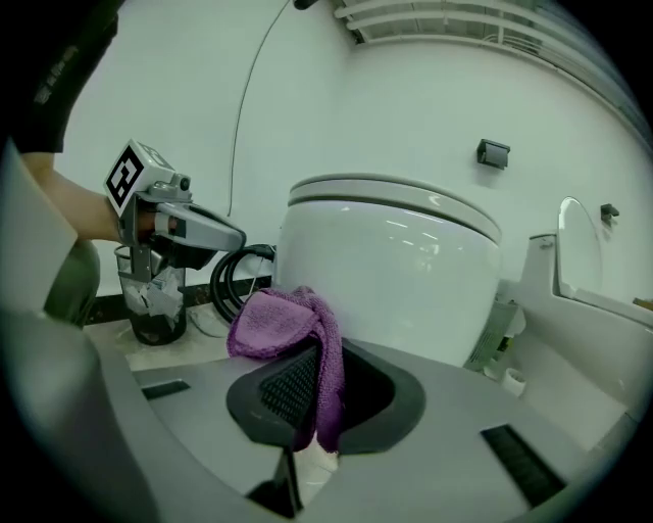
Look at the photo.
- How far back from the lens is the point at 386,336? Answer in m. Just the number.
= 0.114
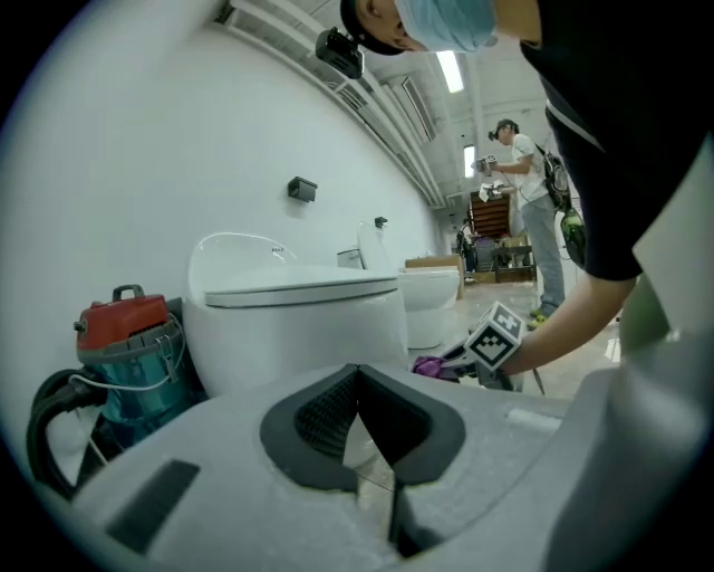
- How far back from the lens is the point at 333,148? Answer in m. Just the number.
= 1.365
